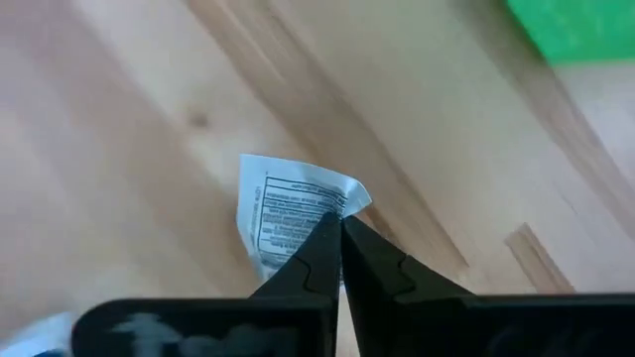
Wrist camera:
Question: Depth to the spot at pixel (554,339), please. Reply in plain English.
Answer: The spot at pixel (554,339) sits about 37 mm away.

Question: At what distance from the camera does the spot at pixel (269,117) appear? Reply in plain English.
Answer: The depth is 123 mm.

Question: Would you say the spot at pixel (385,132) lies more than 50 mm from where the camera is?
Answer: yes

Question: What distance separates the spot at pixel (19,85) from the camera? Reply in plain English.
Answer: I'd estimate 117 mm.

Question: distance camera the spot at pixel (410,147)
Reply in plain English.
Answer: I'd estimate 126 mm.

